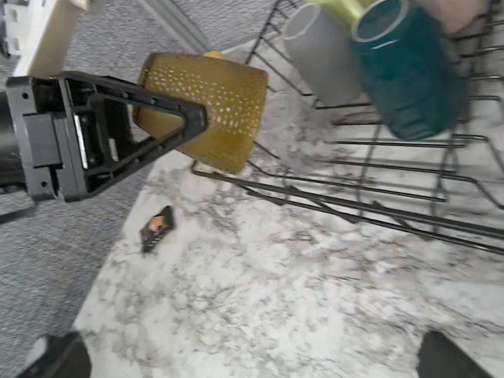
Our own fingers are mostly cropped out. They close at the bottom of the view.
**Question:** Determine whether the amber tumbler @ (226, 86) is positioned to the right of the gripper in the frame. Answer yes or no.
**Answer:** no

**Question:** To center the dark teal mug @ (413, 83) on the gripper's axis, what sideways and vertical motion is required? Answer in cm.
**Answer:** Shift 12.8cm right and 2.1cm up.

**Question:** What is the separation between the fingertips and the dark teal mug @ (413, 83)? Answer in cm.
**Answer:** Around 24.6cm to the dark teal mug @ (413, 83).

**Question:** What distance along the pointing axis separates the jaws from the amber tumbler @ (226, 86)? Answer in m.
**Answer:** 0.155m in the pointing direction.

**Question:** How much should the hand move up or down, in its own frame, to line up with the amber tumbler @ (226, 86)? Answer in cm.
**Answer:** Go 3.2cm up.

